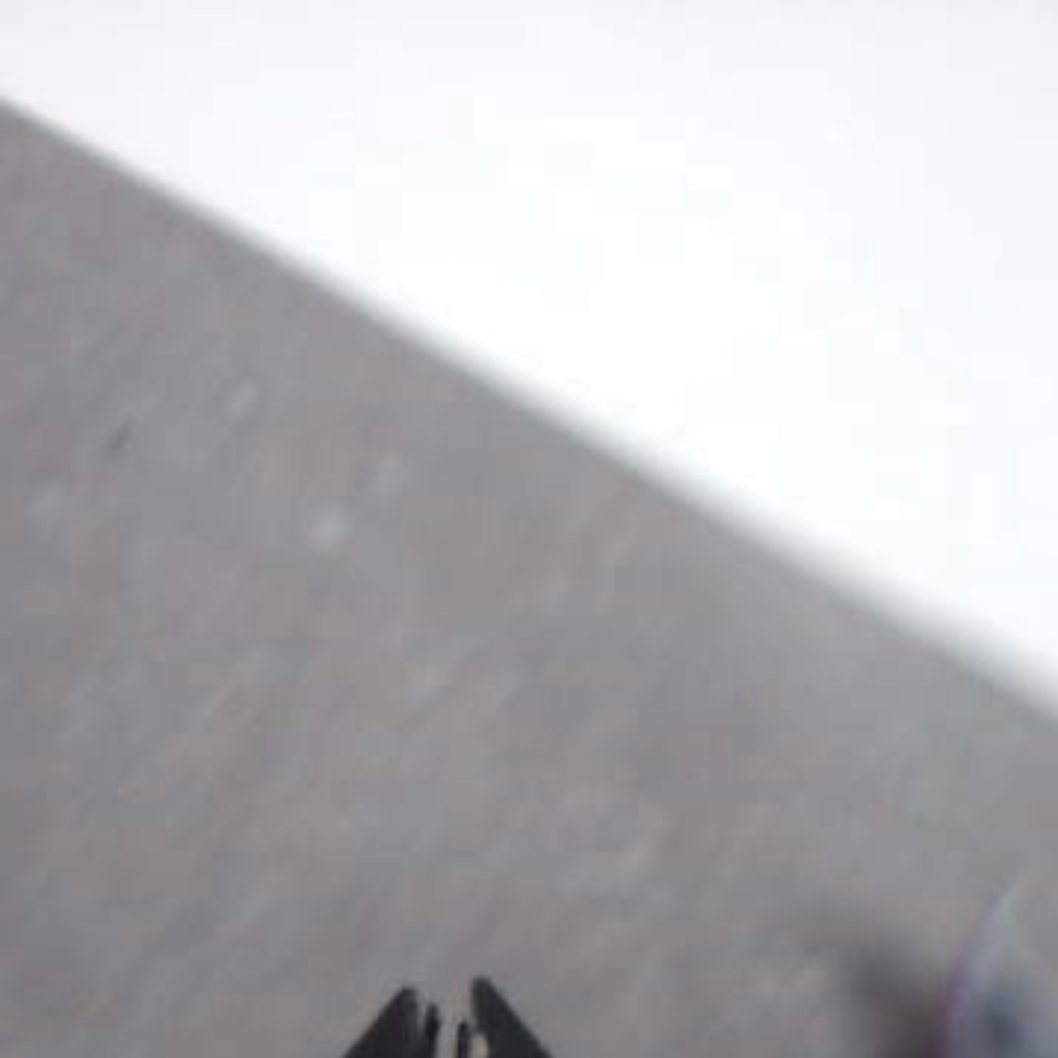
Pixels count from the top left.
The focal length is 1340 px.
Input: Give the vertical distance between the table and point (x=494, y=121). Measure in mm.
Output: 87 mm
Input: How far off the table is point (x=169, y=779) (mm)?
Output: 0 mm
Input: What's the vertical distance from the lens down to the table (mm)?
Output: 197 mm
